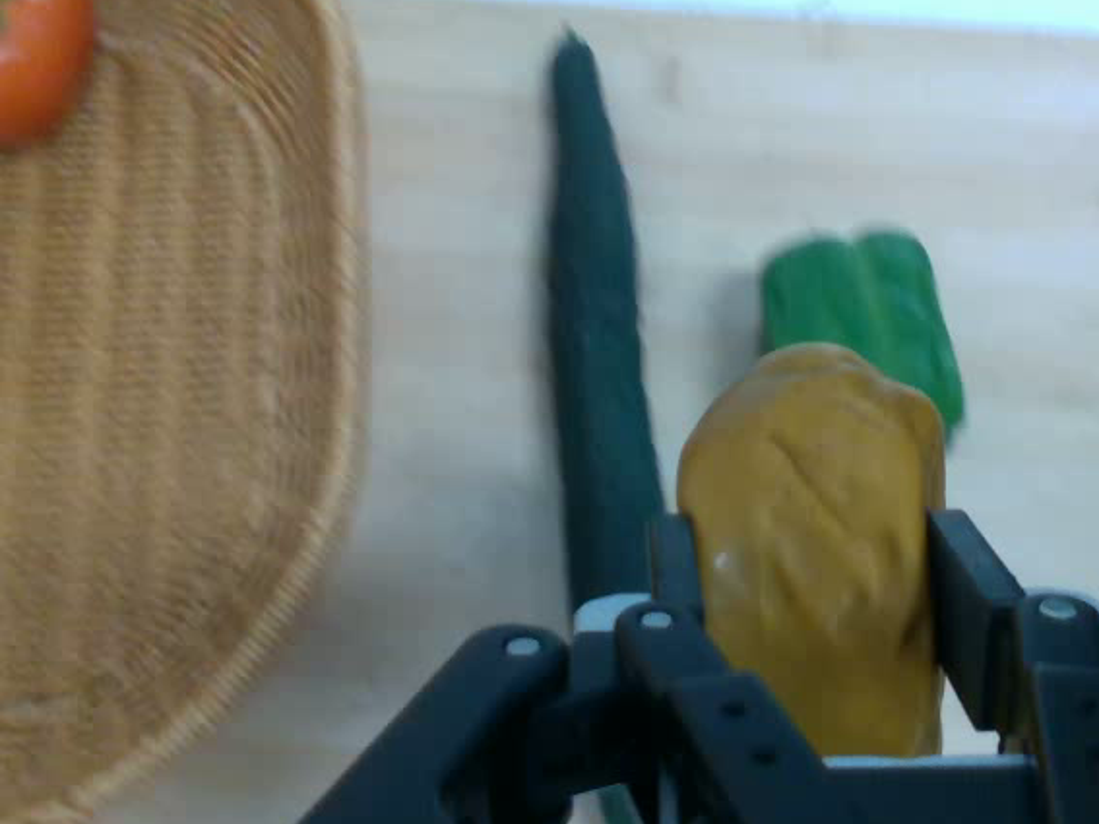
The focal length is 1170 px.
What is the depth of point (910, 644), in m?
0.185
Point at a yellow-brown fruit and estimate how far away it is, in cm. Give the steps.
Pixel: (824, 532)
Edges: (696, 550), (925, 550)
Span in pixels = 925 − 696 = 229 px
Real span ≈ 3.7 cm
Depth = focal length × real span / span in pixels = 1170 × 3.7 / 229 = 18.9 cm
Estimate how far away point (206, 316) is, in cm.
44.3
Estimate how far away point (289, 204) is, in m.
0.455
